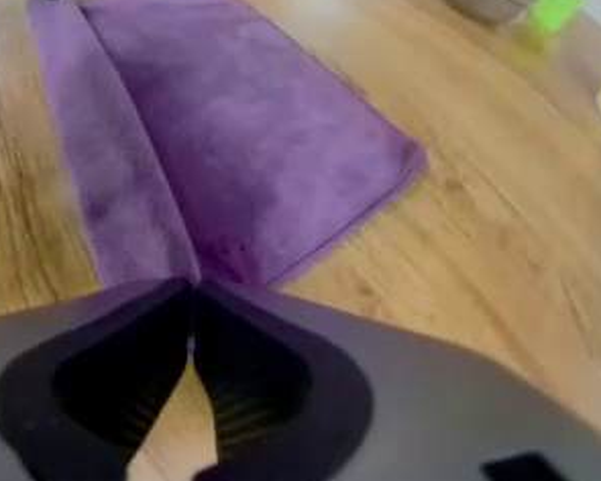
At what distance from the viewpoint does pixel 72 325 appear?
0.223 ft

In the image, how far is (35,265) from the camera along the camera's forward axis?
0.120 m

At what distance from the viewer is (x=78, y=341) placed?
63 mm

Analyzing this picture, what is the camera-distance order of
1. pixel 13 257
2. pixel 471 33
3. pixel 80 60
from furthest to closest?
pixel 471 33 → pixel 80 60 → pixel 13 257

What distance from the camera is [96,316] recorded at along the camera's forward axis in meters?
0.076

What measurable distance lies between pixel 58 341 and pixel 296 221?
12.0 cm

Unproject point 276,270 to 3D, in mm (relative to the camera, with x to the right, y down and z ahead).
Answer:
(-11, 14, 152)

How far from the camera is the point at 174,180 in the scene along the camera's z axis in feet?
0.495

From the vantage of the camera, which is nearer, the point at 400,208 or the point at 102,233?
the point at 102,233

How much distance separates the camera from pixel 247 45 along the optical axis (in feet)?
0.639

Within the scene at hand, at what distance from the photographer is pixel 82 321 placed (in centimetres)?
7.1

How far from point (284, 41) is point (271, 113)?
0.076 meters

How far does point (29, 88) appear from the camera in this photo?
0.455 feet

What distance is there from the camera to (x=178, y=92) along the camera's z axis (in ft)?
0.549

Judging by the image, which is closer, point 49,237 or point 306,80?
point 49,237

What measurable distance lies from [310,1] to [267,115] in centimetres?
15.6

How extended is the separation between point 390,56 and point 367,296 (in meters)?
0.187

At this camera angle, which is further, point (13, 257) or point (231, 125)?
point (231, 125)

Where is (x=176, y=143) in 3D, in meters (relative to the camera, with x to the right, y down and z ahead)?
(-0.069, -0.052, 0.157)

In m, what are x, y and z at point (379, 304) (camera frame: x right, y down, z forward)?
(0.038, 0.031, 0.161)

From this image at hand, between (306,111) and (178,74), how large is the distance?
0.091 meters

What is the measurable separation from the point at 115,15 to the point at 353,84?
0.684 ft

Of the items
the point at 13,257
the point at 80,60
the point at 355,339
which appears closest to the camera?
the point at 355,339
